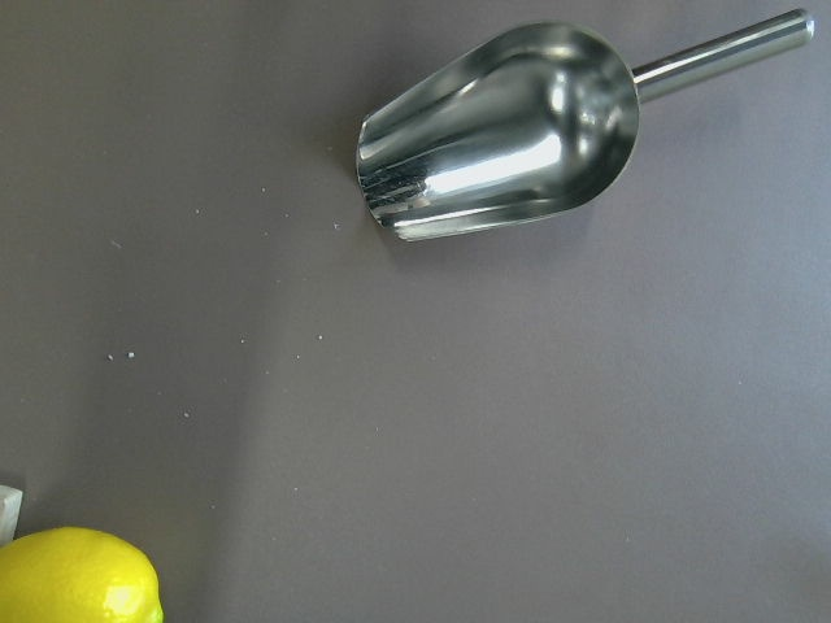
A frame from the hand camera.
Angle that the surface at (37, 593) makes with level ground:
33 degrees
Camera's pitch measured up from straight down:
6 degrees
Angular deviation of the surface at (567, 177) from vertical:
77 degrees
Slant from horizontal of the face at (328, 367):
0 degrees
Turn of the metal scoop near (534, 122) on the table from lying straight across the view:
25 degrees
